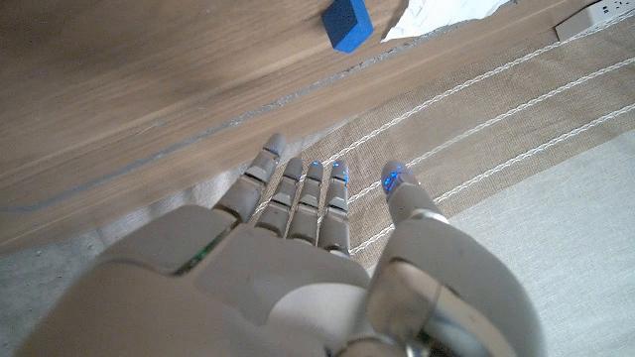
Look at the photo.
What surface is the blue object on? a brown wood-grain surface
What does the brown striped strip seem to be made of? woven fabric
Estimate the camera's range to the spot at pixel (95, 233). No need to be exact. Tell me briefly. Estimated at 21in.
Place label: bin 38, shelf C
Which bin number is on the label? 38
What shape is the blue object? a rectangular block
